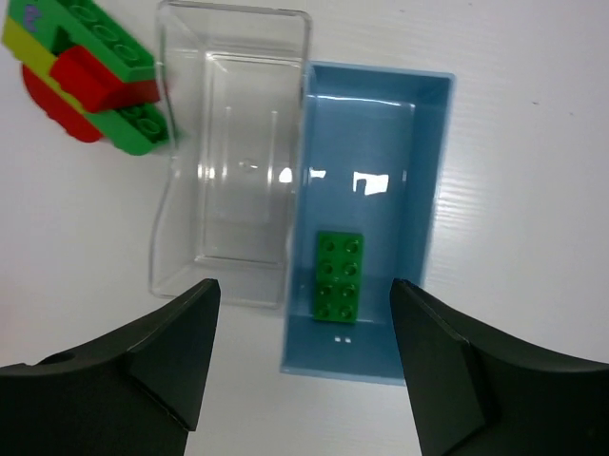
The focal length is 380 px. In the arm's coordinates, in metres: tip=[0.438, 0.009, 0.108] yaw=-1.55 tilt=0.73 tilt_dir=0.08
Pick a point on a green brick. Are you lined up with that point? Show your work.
Green brick: at (339, 256)
Where the gripper would land if lowered straight down: (314, 242)
Offset right in the picture ≈ 0.017 m
Offset up in the picture ≈ -0.009 m
Picture right, in the arm's axes = (cos(yaw), sin(yaw)) = (cos(-1.55), sin(-1.55)) = (0.021, -1.000)
Picture up, in the arm's axes = (-sin(yaw), cos(yaw)) = (1.000, 0.021)
Move = offset right × picture right + offset up × picture up = 0.017 × (0.021, -1.000) + (-0.009) × (1.000, 0.021) = (-0.009, -0.017) m
New position = tip + move = (0.438, 0.009) + (-0.009, -0.017) = (0.429, -0.008) m
Distance to move = √((-0.009)² + (-0.017)²) = 0.019 m
Lined up (within 0.02 m)? 0.019 < 0.02, so yes
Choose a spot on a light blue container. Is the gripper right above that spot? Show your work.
Light blue container: at (375, 121)
Where the gripper would land if lowered straight down: (314, 242)
Offset right in the picture ≈ 0.042 m
Offset up in the picture ≈ 0.083 m
Picture right, in the arm's axes = (cos(yaw), sin(yaw)) = (cos(-1.55), sin(-1.55)) = (0.021, -1.000)
Picture up, in the arm's axes = (-sin(yaw), cos(yaw)) = (1.000, 0.021)
Move = offset right × picture right + offset up × picture up = 0.042 × (0.021, -1.000) + 0.083 × (1.000, 0.021) = (0.084, -0.040) m
New position = tip + move = (0.438, 0.009) + (0.084, -0.040) = (0.522, -0.031) m
Distance to move = √(0.084² + (-0.040)²) = 0.093 m
Lined up (within 0.02 m)? 0.093 ≥ 0.02, so no
